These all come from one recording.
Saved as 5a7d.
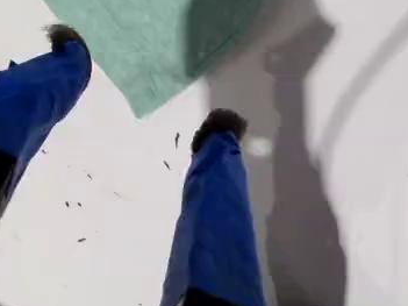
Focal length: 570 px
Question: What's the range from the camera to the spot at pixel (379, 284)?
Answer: ~281 mm.

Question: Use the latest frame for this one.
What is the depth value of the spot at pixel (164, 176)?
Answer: ~296 mm.

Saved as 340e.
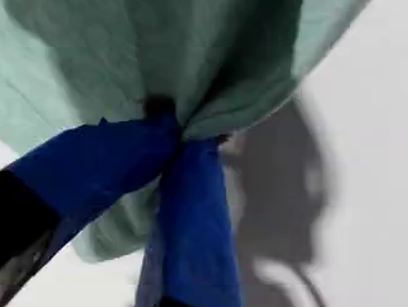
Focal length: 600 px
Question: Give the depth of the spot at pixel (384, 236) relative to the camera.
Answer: ~154 mm.

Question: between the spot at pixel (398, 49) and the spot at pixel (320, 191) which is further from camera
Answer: The spot at pixel (320, 191).

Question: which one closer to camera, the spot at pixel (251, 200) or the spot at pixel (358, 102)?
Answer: The spot at pixel (358, 102).

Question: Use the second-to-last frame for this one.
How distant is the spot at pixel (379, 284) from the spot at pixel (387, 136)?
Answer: ~75 mm.

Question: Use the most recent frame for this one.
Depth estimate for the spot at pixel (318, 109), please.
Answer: ~131 mm.

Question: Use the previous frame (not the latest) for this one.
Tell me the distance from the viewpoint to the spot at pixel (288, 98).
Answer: ~266 mm.

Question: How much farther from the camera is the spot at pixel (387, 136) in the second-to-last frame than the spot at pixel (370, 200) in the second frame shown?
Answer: 114 mm.

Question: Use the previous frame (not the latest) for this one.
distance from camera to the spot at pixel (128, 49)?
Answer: ~281 mm.

